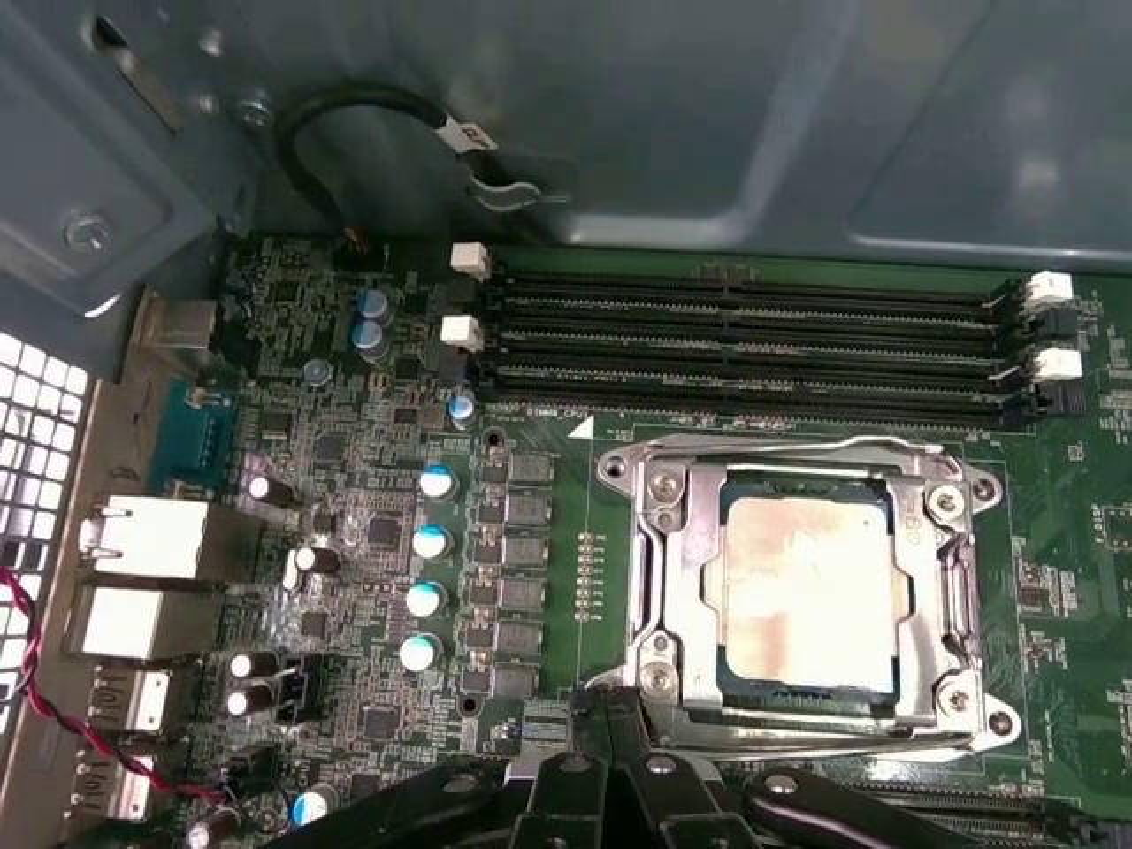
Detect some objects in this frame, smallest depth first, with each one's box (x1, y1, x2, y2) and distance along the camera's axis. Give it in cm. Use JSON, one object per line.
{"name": "black cable", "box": [274, 83, 548, 249], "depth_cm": 14.2}
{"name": "cylindrical capacitor", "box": [292, 782, 340, 828], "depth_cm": 15.9}
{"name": "cylindrical capacitor", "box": [226, 681, 276, 716], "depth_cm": 15.9}
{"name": "cylindrical capacitor", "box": [228, 651, 281, 679], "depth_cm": 16.2}
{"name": "cylindrical capacitor", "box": [398, 633, 444, 672], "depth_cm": 16.3}
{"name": "cylindrical capacitor", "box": [405, 580, 447, 617], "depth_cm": 16.6}
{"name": "cylindrical capacitor", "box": [294, 545, 341, 573], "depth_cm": 16.8}
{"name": "cylindrical capacitor", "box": [412, 524, 453, 561], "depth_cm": 16.9}
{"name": "cylindrical capacitor", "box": [248, 474, 297, 508], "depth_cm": 17.1}
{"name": "cylindrical capacitor", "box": [419, 463, 458, 501], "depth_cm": 17.3}
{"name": "cylindrical capacitor", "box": [447, 391, 478, 432], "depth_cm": 17.8}
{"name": "cylindrical capacitor", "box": [352, 320, 389, 363], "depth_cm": 18.3}
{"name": "black RAM slot", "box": [478, 373, 1001, 428], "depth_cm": 18.4}
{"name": "black RAM slot", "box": [485, 340, 996, 393], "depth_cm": 18.5}
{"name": "cylindrical capacitor", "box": [357, 288, 393, 327], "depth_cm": 18.6}
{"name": "black RAM slot", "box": [486, 310, 994, 359], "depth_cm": 18.7}
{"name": "green motherboard", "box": [191, 237, 1132, 817], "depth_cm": 18.8}
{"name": "cylindrical capacitor", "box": [302, 359, 333, 387], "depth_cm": 18.8}
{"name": "black RAM slot", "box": [506, 272, 998, 324], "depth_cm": 19.0}

